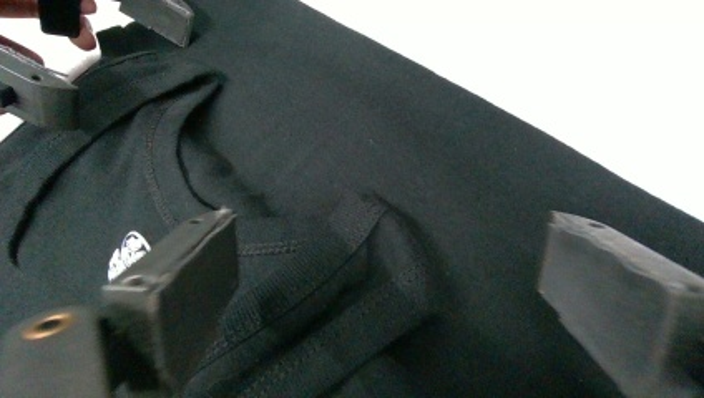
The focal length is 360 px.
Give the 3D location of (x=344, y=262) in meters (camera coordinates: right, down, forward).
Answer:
(-0.003, 0.023, 0.132)

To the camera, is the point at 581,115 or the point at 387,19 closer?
the point at 581,115

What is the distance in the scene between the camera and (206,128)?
0.18 metres

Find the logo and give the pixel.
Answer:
(128, 252)

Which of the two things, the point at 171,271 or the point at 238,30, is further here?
the point at 238,30

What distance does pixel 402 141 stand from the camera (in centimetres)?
14.5

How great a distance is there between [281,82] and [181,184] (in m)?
0.07

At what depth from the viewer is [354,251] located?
0.13m

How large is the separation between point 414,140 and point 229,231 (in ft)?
0.27

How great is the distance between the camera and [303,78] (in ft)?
0.59

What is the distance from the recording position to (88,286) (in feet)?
0.51

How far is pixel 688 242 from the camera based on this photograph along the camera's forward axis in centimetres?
10.1

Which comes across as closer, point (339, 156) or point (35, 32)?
point (339, 156)

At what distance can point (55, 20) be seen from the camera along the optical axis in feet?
0.62

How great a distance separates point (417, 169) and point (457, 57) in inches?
2.48

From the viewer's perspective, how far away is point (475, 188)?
128mm

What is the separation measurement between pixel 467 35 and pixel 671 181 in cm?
10.0

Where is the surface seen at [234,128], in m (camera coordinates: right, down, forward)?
(-0.058, -0.035, 0.179)
